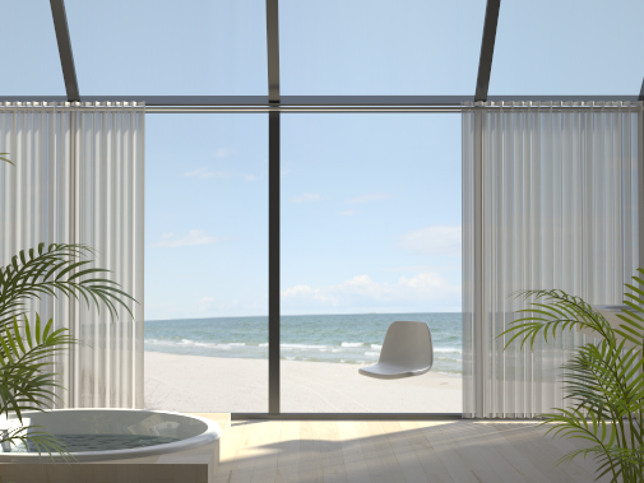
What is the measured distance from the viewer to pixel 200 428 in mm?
6399

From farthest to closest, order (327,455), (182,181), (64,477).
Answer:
(182,181) → (327,455) → (64,477)

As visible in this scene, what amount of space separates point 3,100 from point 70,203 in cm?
84

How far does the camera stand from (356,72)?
17807 mm

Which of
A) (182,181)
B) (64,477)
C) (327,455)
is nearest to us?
(64,477)

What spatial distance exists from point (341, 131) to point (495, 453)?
11869 millimetres

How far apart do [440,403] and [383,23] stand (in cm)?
603

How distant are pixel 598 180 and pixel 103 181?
3.25 meters

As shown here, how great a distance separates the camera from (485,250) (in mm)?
7450

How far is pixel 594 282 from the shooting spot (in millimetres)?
7448

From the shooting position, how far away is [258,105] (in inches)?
295

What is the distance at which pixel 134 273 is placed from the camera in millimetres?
7391

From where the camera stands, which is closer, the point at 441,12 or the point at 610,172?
the point at 610,172

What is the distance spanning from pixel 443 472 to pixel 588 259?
2.29 meters

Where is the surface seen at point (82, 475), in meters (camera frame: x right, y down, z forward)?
(-1.13, 1.10, 5.30)

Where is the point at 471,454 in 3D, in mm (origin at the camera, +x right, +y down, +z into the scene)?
(822, 1174, 6276)

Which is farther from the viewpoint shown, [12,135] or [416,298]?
[416,298]

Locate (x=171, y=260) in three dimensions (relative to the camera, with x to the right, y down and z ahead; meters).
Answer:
(-2.34, 0.30, 17.51)

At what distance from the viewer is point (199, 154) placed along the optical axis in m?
17.6

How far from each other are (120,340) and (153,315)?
1013 centimetres

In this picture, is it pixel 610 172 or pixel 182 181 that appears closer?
pixel 610 172

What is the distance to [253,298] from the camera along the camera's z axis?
17.7m

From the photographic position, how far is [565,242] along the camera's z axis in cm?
746
